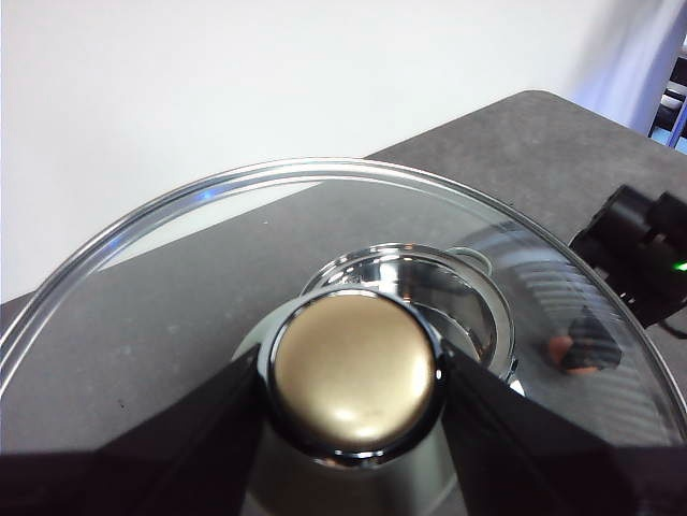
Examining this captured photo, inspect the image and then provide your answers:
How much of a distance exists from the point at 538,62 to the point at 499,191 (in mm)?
449

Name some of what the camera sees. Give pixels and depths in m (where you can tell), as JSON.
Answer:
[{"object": "egg", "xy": [558, 346], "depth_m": 0.592}, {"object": "glass lid", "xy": [161, 290]}, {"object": "pot", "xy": [413, 285], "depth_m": 0.557}]

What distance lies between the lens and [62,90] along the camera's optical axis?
63.3 cm

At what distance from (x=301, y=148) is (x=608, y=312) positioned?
0.781 metres

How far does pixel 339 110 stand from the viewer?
91.2 cm

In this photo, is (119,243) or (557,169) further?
(557,169)

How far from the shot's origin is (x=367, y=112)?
0.949m

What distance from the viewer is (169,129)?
0.747 metres

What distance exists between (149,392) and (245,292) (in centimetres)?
19.5

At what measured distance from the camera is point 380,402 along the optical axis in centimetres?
10.2

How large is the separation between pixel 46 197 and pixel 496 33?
89.1 centimetres

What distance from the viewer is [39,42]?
1.925 ft

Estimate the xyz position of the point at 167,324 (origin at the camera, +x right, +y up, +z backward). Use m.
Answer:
(-0.270, -0.096, -0.719)

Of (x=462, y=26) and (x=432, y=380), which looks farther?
(x=462, y=26)

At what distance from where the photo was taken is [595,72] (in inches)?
50.60

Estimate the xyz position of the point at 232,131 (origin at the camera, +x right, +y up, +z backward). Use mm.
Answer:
(-198, 211, -811)

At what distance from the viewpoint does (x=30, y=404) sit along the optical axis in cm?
63.6

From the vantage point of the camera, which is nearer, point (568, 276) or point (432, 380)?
point (432, 380)
